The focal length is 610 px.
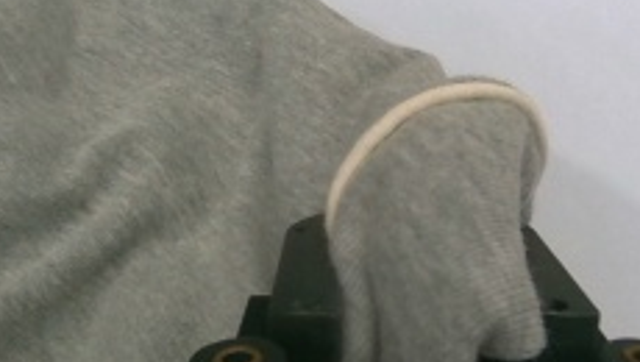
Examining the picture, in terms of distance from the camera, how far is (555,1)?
0.27 metres

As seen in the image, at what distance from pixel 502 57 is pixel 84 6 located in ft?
0.53

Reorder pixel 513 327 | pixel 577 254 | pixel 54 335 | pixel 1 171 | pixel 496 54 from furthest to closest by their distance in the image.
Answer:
1. pixel 496 54
2. pixel 577 254
3. pixel 1 171
4. pixel 54 335
5. pixel 513 327

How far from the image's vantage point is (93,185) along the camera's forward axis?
159 mm

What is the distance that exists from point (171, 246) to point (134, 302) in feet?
0.07

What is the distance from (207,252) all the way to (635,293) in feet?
0.47

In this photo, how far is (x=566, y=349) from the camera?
70 mm

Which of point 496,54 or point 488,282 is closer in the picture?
point 488,282

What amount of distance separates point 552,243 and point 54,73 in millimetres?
170

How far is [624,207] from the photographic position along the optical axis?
0.696ft

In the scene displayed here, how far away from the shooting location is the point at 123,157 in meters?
0.16

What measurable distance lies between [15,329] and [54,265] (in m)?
0.02

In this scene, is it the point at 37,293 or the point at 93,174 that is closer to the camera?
the point at 37,293

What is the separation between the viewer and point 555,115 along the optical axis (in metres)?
0.24

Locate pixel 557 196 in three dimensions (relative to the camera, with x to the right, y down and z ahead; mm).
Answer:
(88, 6, 218)

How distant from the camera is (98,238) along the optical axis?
0.15 metres

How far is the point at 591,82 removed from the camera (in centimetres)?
24.2

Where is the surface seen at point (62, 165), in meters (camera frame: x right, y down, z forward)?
(-0.068, -0.004, 0.165)

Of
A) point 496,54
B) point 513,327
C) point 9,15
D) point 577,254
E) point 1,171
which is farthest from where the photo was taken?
point 496,54

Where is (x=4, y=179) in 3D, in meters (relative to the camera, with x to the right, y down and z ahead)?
(-0.079, 0.000, 0.156)

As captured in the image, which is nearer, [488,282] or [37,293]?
[488,282]

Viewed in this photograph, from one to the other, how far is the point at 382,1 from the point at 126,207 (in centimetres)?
17.4

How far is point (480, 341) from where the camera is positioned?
0.07 meters
